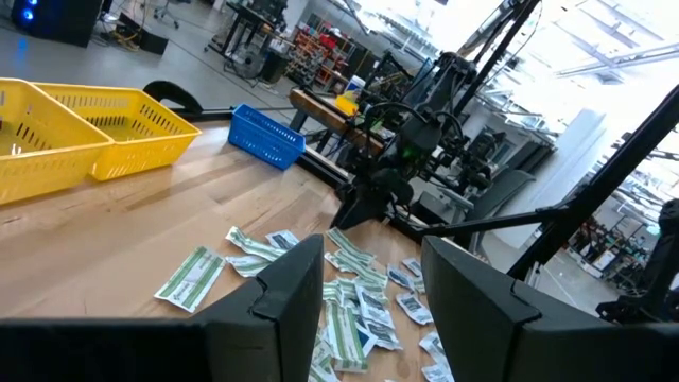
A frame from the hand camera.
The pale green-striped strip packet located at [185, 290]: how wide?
1.3 inches
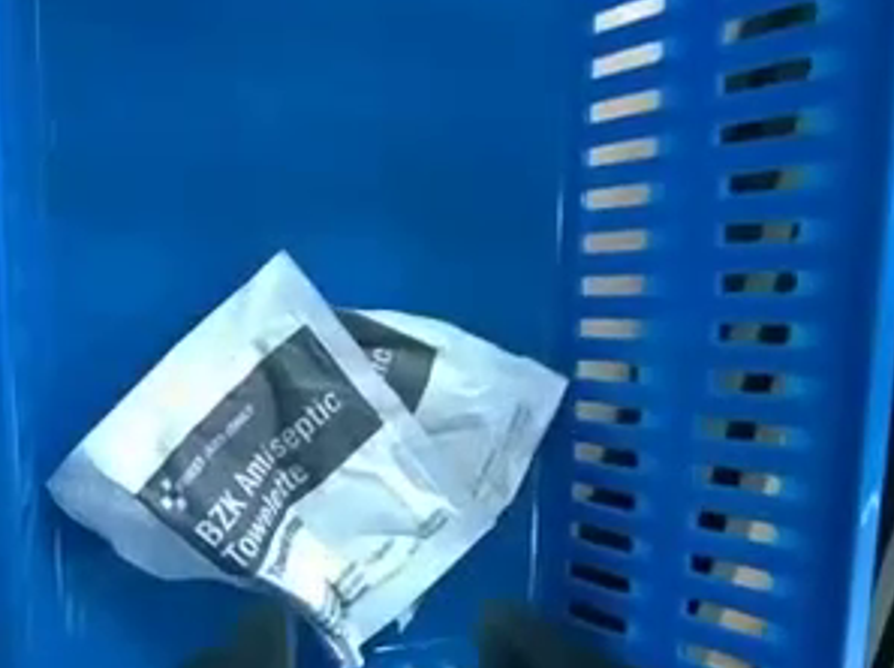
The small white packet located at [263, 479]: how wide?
2.0 inches
